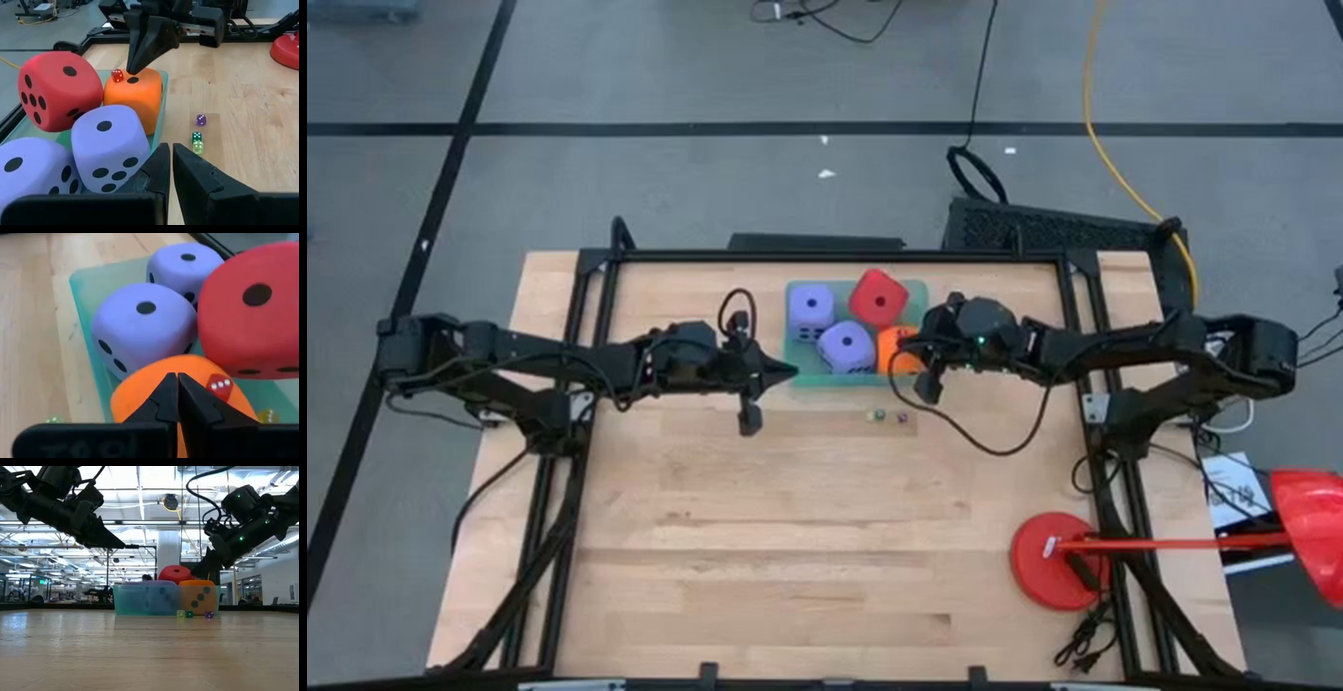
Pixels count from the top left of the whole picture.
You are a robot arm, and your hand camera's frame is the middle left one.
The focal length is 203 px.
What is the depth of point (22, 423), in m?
0.194
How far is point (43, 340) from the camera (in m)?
0.260
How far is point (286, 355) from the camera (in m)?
0.121
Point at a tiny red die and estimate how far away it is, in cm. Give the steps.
Position in the image: (220, 388)
Edge pixels: (208, 381), (231, 391)
Size in the image = sqrt((231 - 208)^2 + (391 - 381)^2) = 25 px
Physical size ≈ 1.4 cm
Distance from the camera = focal length * physical size / size in the image = 203 * 1.4 / 25 = 11.4 cm
